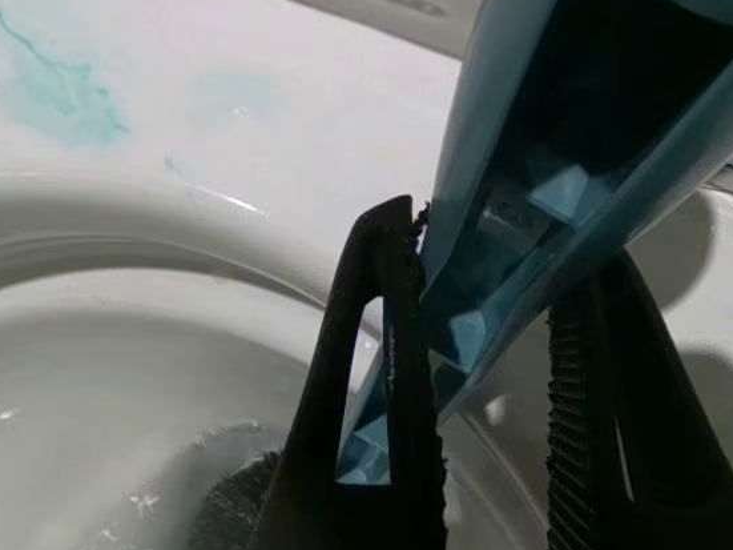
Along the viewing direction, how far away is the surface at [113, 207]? 19.1 centimeters
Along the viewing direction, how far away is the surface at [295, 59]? 18.1 centimeters
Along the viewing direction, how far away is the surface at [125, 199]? 18.7 centimeters
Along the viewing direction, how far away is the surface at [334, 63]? 18.0 centimeters
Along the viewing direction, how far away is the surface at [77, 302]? 25.3 centimeters
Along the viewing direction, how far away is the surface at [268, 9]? 18.4 centimeters
